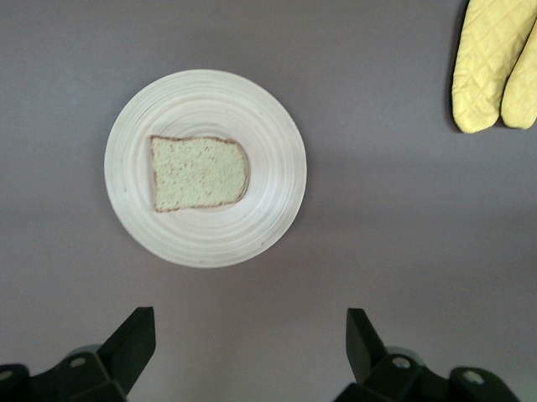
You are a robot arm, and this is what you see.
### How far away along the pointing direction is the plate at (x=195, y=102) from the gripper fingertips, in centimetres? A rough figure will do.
34 centimetres.

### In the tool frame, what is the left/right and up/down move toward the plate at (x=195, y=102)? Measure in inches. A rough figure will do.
4 inches left, 7 inches up.

